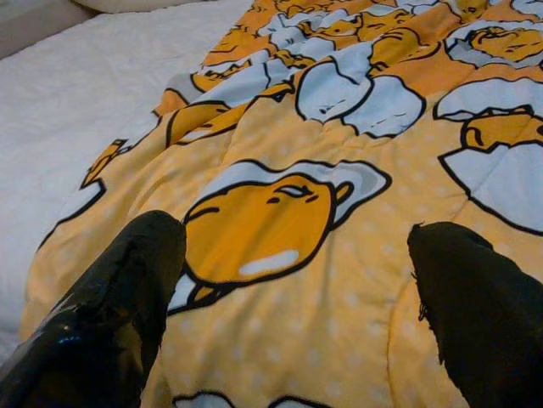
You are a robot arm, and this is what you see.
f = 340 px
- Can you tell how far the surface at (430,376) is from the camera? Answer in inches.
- 8.2 inches
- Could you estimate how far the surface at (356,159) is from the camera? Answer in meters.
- 0.341 meters
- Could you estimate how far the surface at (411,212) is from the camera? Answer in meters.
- 0.283 meters
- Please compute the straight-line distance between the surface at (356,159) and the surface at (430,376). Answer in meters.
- 0.198 meters
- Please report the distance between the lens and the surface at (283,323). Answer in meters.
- 0.237 meters
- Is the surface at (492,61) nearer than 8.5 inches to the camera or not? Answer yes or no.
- no
